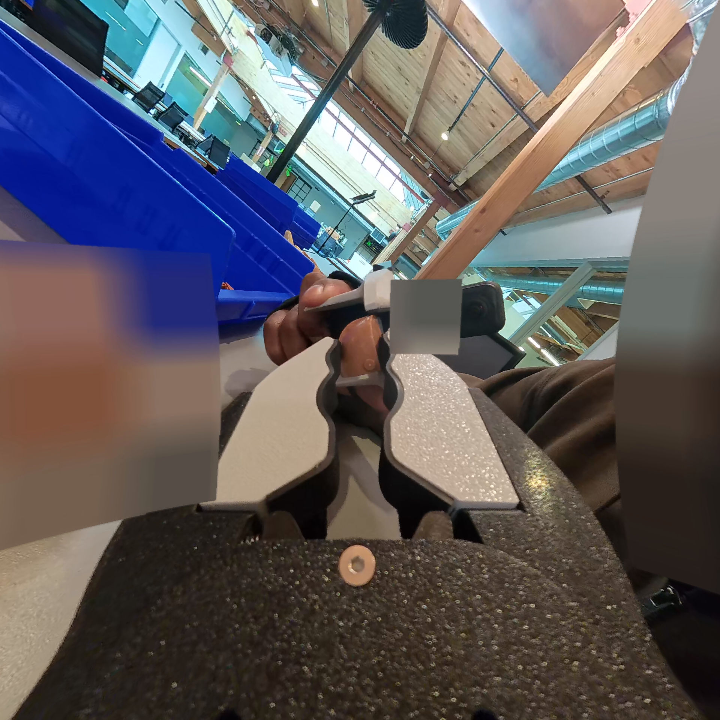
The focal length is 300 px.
> Check whether the small brown toy brick @ (358, 352) lies at a greater depth than the spot at (245, 379). Return a boolean.
false
> How far is the spot at (489, 298) from me, looking through this camera? Tell me briefly.
248 mm from the camera.
> How far does the spot at (557, 500) lie from the point of view of this shot? Tell me briefly.
63 mm, roughly.
> Give the 3D distance separating the spot at (223, 152) and the small brown toy brick @ (358, 352). Tell me briefly.
Approximately 5325 mm.
> Depth check: which is nearer the camera, the spot at (153, 105) or the spot at (359, 334)? Tell me briefly.
The spot at (359, 334), I think.
> Could you tell me how far apart the spot at (489, 298) and the spot at (320, 106) really are? Tell me briefly.
roughly 1640 mm
